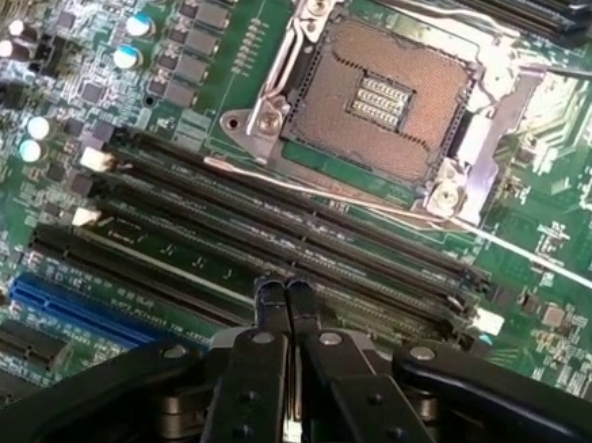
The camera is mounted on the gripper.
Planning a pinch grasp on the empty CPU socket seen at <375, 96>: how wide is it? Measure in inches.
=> 2.2 inches, roughly.
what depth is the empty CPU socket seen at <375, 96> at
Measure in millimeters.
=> Close to 196 millimeters.
